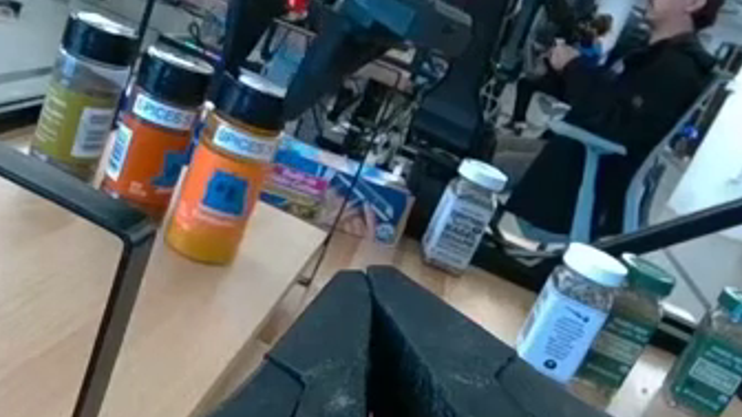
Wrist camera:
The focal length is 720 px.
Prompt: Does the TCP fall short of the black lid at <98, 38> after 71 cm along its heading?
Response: no

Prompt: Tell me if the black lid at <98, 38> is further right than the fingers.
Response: no

